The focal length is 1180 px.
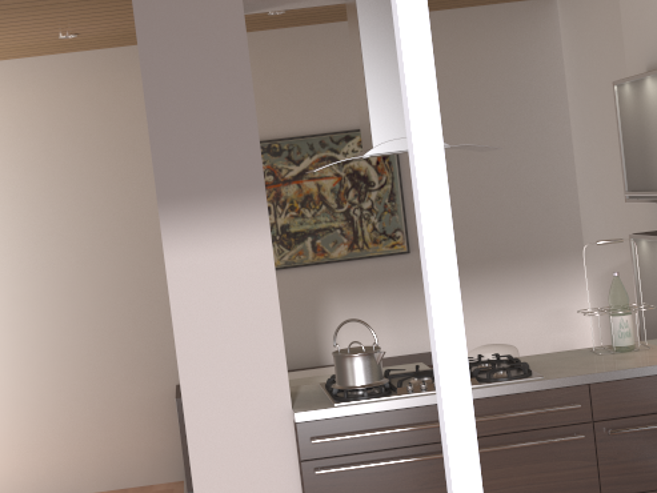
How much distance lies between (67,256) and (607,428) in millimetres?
3816

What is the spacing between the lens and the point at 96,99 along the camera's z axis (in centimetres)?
714

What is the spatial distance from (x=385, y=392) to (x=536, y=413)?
554 mm

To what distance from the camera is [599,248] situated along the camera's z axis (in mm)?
7272

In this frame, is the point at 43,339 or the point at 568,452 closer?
the point at 568,452

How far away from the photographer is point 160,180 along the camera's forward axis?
4.30 meters

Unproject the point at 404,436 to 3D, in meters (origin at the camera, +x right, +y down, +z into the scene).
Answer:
(0.28, 0.70, 4.36)

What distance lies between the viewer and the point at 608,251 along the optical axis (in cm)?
712

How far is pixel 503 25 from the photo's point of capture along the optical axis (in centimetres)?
742

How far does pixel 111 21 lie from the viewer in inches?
242

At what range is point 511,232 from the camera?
7.48 meters

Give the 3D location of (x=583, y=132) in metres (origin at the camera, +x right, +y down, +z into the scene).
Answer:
(1.54, -0.69, 7.29)

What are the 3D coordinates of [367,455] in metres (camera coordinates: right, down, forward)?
(0.14, 0.76, 4.35)

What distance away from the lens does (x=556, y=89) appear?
7.48m

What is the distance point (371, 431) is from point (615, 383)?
925 mm

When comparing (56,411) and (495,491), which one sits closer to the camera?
(495,491)

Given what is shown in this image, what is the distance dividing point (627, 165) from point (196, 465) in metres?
2.70

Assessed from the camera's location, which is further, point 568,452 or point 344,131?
point 344,131

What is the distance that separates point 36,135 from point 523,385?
386 cm

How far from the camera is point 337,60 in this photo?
7305 mm

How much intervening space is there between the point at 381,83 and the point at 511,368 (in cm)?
123
